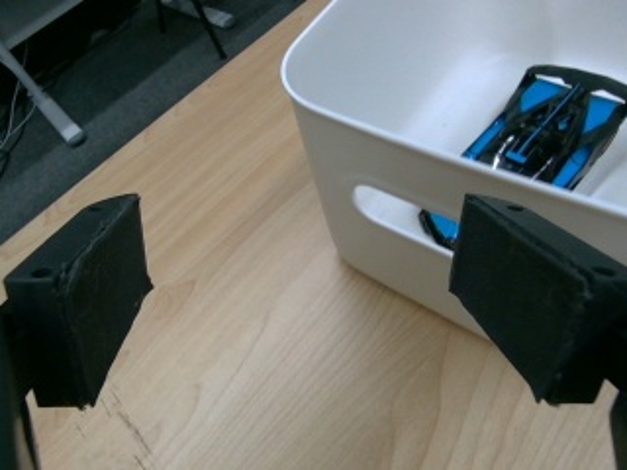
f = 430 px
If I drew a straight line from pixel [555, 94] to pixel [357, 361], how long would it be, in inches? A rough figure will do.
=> about 8 inches
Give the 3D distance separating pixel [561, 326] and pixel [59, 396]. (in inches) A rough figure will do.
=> about 4 inches
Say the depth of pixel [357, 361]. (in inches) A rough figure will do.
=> about 10 inches
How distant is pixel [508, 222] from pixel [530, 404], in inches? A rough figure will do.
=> about 7 inches
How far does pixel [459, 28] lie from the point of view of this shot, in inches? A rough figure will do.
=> about 13 inches
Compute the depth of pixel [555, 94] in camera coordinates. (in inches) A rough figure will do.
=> about 11 inches
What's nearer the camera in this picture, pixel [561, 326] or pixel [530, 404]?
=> pixel [561, 326]
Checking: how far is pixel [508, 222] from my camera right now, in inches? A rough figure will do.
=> about 4 inches
